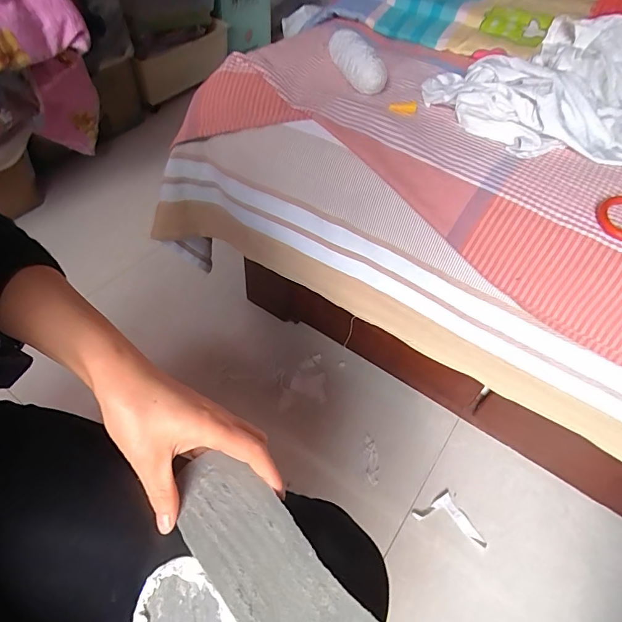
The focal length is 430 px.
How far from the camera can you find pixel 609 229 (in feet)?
1.464

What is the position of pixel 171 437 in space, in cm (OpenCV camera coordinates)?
(-9.3, 8.4, 28.8)

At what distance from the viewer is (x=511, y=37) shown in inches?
28.36

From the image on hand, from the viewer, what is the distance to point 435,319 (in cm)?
56.7

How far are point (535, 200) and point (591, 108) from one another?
0.716 feet

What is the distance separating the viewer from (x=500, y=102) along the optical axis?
56.2 cm

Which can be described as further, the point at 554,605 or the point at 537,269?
the point at 554,605

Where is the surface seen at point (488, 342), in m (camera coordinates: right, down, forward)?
(0.217, 0.038, 0.532)

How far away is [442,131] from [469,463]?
1.921ft

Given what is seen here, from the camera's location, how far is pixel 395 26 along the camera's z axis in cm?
74.1

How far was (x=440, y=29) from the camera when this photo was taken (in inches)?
28.23

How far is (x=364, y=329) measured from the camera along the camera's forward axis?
826mm

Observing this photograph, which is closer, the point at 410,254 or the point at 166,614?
the point at 166,614

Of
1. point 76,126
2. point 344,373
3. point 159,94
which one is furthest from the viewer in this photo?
point 159,94

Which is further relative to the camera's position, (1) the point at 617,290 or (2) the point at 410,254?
(2) the point at 410,254

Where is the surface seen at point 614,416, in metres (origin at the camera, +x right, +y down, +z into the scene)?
(0.342, 0.118, 0.489)

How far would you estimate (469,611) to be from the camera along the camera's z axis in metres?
0.669

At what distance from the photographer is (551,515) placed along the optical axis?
2.495ft

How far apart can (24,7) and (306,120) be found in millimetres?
521

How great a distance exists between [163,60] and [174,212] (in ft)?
3.500

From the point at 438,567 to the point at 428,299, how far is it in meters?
0.457

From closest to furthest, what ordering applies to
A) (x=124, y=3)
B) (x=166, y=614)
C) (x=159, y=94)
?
(x=166, y=614)
(x=124, y=3)
(x=159, y=94)

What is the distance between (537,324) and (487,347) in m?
0.071
